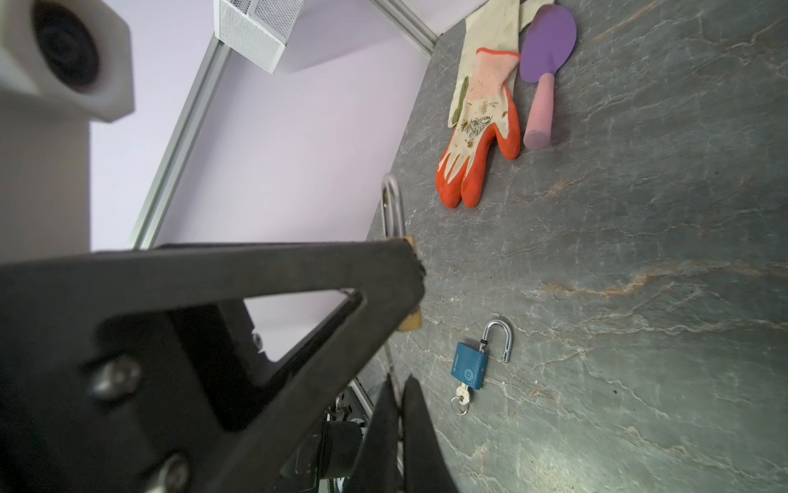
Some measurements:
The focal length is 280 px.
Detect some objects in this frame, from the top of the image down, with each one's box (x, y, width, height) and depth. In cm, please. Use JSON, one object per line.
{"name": "white perforated metal box", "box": [214, 0, 90, 73], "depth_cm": 42.0}
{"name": "purple trowel", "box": [520, 5, 57, 145], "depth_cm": 35.1}
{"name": "orange white glove", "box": [435, 48, 86, 160], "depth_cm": 38.9}
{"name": "blue padlock", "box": [451, 319, 61, 71], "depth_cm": 29.6}
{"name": "silver key", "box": [451, 384, 19, 32], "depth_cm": 30.7}

